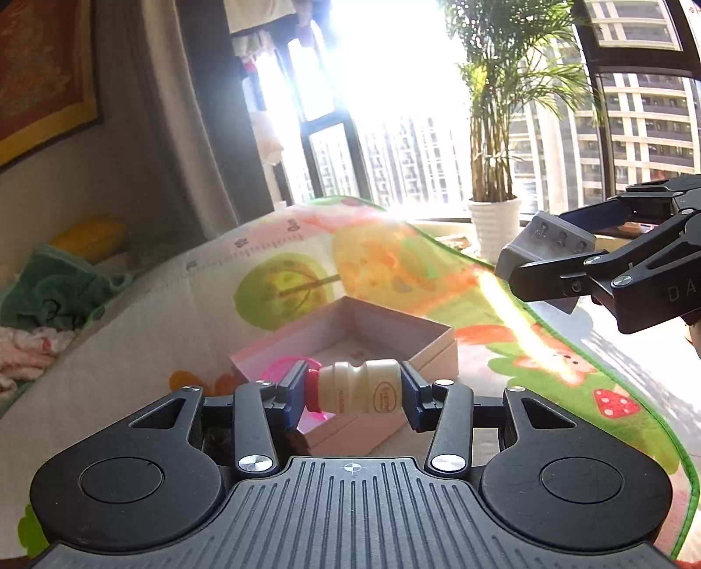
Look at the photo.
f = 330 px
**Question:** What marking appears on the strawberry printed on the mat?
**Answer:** White dots

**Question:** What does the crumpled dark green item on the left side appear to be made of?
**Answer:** Soft fabric

**Question:** is the open pink box @ (432,350) further away than 13 cm from cam
Return a boolean.
**Answer:** True

**Question:** depth of pixel (437,111) relative to pixel (607,112), how much more
Reply in plain English.
**Answer:** 91 cm more distance.

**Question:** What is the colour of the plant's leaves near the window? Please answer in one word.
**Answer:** Green

